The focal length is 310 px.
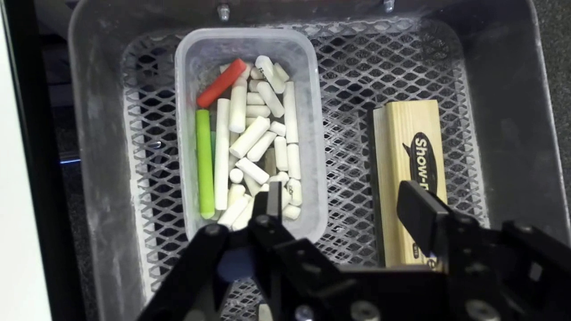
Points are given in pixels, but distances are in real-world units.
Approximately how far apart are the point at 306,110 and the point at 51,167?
0.513 feet

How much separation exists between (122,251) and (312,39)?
8.15 inches

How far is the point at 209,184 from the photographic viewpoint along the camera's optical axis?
212 millimetres

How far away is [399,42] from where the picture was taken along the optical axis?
258mm

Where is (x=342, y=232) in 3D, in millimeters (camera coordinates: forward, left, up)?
(249, -50, -59)

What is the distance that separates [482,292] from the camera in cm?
7.6

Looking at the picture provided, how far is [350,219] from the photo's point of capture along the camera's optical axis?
0.830 ft

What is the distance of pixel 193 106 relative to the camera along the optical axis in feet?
0.68

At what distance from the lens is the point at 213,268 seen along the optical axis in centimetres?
9.5

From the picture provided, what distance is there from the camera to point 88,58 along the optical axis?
6.95 inches

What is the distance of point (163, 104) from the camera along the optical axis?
0.23 meters

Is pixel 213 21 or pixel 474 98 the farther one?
pixel 474 98

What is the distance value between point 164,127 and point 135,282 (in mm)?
111

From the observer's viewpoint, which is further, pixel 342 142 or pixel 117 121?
pixel 342 142

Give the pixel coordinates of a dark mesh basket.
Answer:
[512,125]

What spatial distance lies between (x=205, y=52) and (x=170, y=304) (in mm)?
161

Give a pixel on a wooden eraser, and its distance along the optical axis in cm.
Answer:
(415, 121), 22.0 cm

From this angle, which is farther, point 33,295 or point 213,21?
point 213,21

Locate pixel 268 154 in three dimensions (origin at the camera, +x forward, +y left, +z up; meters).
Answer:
(0.230, 0.009, 0.004)

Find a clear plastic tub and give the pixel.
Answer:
(316,133)
